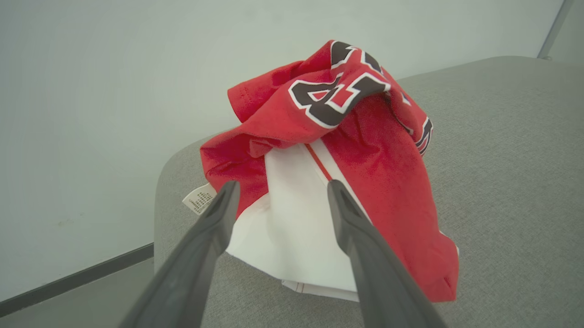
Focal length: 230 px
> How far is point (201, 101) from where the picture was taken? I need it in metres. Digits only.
0.452
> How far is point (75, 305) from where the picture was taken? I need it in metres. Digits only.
0.531
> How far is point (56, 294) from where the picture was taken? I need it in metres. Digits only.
0.556
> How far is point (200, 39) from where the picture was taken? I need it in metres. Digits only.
0.384
